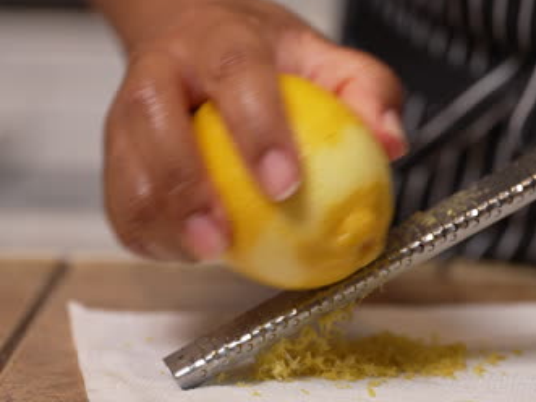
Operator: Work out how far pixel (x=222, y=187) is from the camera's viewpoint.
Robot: 0.397 m
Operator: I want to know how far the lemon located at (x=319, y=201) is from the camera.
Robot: 0.393 m
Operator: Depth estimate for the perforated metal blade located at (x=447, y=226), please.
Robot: 0.424 m
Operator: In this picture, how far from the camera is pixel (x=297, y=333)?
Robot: 0.433 m
